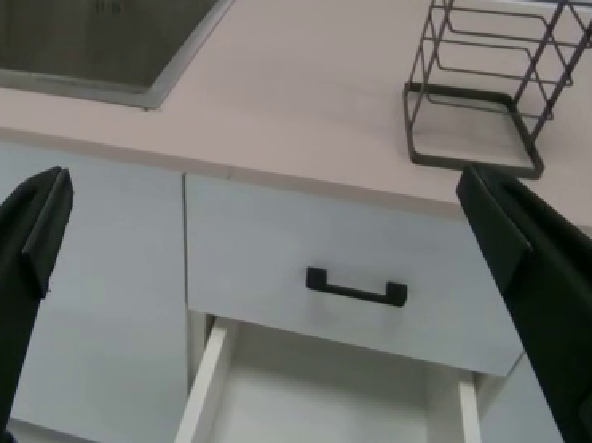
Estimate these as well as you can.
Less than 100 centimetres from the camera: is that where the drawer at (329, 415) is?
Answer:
Yes
